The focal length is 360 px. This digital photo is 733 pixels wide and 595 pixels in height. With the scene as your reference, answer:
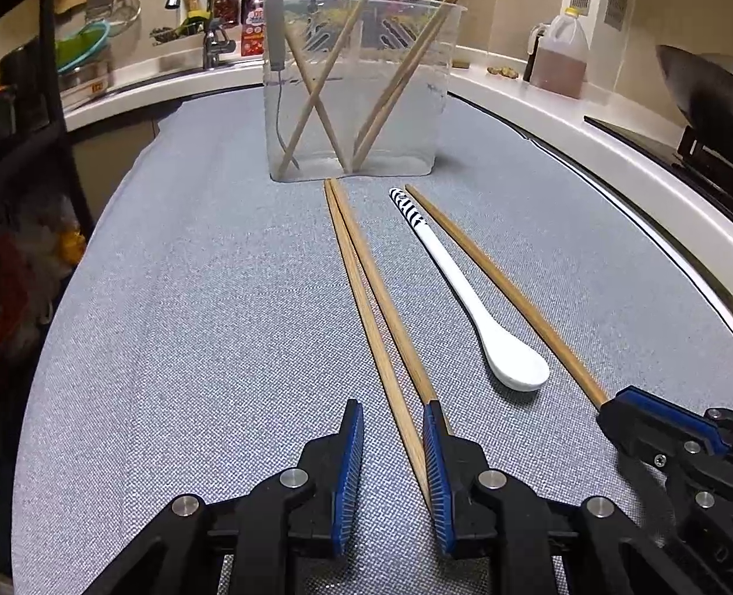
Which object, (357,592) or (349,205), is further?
(349,205)

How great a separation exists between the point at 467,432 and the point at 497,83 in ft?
2.18

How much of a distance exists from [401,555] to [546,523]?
56mm

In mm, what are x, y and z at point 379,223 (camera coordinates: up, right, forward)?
(48, 8, 229)

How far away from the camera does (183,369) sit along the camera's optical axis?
0.14 meters

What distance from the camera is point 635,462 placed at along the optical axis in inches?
4.28

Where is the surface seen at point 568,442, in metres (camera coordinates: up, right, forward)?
(-0.058, 0.081, 0.119)

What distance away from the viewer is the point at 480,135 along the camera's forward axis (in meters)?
0.40

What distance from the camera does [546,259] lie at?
8.37 inches

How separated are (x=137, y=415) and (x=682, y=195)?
41.6cm

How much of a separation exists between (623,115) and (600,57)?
182mm

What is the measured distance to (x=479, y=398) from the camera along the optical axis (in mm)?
136

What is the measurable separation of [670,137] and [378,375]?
0.97m

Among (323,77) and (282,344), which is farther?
(323,77)

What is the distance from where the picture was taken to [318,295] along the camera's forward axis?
177 mm

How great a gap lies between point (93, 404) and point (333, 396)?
111 millimetres

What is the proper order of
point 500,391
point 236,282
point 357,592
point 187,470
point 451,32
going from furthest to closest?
point 451,32 → point 236,282 → point 500,391 → point 187,470 → point 357,592

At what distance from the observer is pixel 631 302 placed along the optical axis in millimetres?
187

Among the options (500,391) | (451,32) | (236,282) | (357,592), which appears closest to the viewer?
(357,592)

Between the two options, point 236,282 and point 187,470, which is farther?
point 236,282

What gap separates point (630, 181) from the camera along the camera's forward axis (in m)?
0.27

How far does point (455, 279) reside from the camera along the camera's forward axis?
182 mm

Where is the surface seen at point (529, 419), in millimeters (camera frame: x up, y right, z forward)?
(-49, 66, 128)
